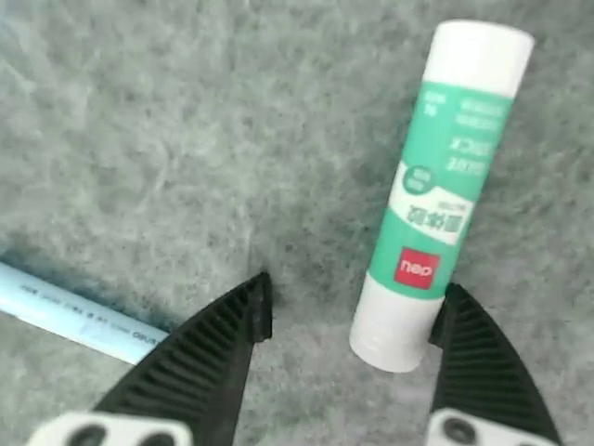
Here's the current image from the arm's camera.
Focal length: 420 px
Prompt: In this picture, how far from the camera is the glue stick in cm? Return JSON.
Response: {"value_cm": 9.5}

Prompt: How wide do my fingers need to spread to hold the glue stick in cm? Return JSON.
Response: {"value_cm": 2.0}

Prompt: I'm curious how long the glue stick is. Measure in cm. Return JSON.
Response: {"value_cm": 8.5}

